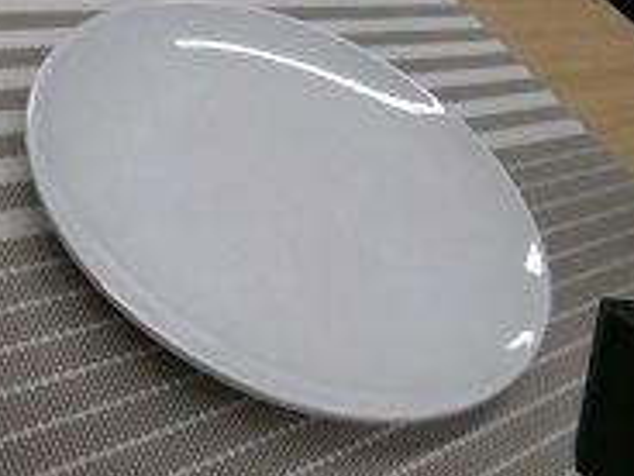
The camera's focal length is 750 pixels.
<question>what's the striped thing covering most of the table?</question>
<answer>a woven placemat</answer>
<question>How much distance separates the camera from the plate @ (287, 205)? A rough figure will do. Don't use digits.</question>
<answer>Two hundred eighty-four millimetres</answer>
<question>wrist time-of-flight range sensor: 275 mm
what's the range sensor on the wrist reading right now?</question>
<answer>the wrist range sensor is reading 275 mm.</answer>
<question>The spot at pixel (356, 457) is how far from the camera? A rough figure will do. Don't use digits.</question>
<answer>Two hundred twenty-six millimetres</answer>
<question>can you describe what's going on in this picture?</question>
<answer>a shiny, empty white plate is sitting on a striped grey and white woven mat. there's a bit of light wooden surface in the top right corner, and a dark object pokes in at the lower right edge.</answer>
